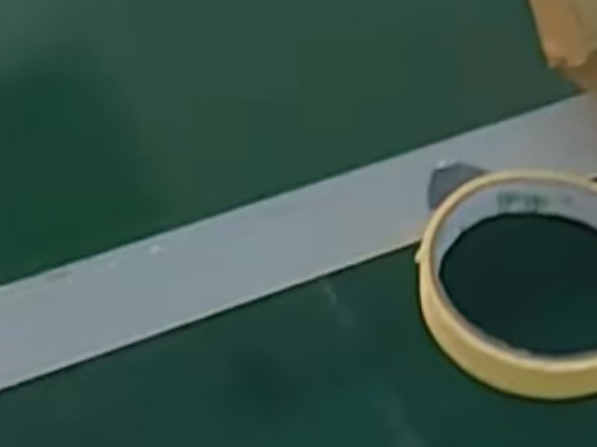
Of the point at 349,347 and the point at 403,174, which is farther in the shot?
the point at 403,174

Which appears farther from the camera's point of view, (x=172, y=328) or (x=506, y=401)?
(x=172, y=328)

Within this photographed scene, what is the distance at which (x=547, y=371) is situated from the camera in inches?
13.81

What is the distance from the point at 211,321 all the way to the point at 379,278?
2.40 inches

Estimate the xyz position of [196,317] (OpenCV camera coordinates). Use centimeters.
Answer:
(-3.6, 3.3, 40.3)

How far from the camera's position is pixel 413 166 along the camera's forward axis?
0.439 metres

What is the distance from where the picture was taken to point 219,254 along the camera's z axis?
1.371 ft

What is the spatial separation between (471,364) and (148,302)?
0.117 m

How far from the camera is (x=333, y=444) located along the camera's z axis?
362mm

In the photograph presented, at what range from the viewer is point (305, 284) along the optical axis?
15.98 inches

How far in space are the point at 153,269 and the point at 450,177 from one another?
0.118m

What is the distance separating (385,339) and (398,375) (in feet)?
0.048

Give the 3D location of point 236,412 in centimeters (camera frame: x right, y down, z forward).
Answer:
(-2.0, 6.2, 37.4)

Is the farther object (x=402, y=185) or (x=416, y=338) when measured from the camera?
(x=402, y=185)

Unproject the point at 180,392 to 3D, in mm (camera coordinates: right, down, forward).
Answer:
(-39, 56, 381)

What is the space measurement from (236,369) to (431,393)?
0.067m

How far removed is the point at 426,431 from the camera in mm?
360

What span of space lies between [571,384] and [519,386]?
0.054 ft

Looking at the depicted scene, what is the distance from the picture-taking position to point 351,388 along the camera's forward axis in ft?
1.234

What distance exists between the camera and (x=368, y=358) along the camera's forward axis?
382 millimetres

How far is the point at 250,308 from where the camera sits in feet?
1.321
